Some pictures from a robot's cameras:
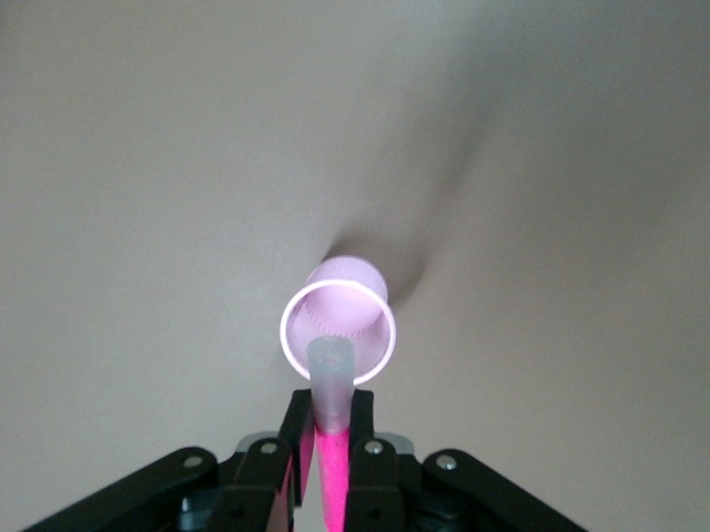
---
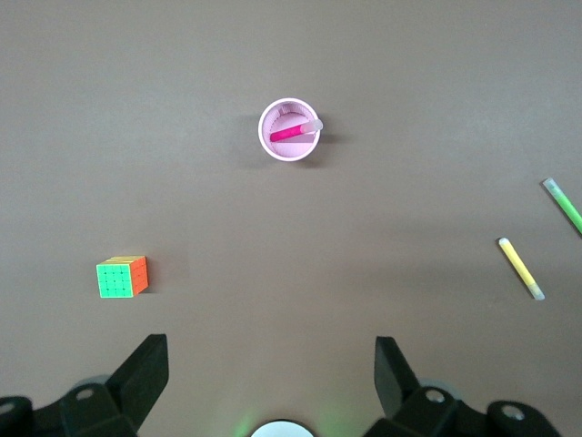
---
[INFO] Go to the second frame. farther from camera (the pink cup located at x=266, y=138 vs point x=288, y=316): Point x=288, y=316
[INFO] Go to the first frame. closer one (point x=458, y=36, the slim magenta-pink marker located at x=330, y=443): The slim magenta-pink marker located at x=330, y=443
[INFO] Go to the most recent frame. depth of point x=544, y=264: 62.1 centimeters
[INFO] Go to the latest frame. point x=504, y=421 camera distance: 9.2 centimeters
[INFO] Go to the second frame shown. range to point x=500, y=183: 60.4 centimeters
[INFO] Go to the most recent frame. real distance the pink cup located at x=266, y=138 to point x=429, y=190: 29.5 centimeters
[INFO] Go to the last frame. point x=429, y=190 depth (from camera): 61.2 centimeters
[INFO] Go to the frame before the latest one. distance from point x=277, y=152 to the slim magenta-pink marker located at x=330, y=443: 30.2 centimeters
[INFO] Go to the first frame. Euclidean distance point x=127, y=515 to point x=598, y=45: 44.5 centimeters
